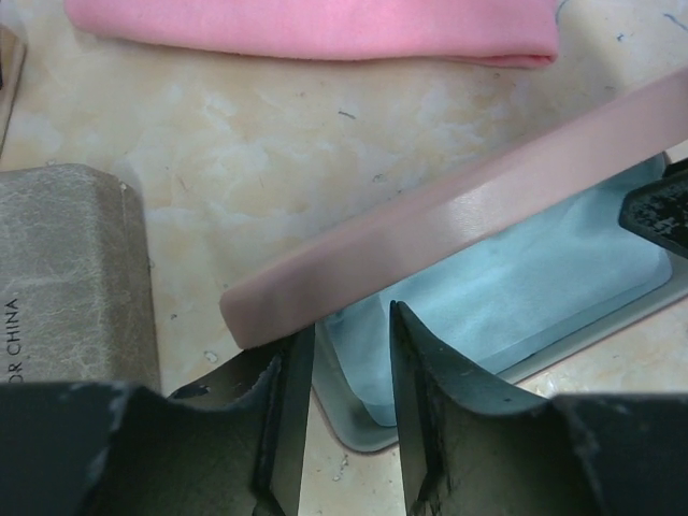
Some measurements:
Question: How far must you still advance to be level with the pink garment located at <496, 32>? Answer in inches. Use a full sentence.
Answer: Looking down the gripper's axis, the fingertips are behind the pink garment located at <496, 32> by 3.6 in.

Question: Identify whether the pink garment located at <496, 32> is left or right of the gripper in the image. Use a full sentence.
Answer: To center on the pink garment located at <496, 32>, the arm must translate right.

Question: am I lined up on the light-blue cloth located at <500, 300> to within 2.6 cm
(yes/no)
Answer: No

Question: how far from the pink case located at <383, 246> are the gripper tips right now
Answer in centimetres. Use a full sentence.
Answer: The Euclidean distance from the gripper fingertips to the pink case located at <383, 246> is 6.3 cm.

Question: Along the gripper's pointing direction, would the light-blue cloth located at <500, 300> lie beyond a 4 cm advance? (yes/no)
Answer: No

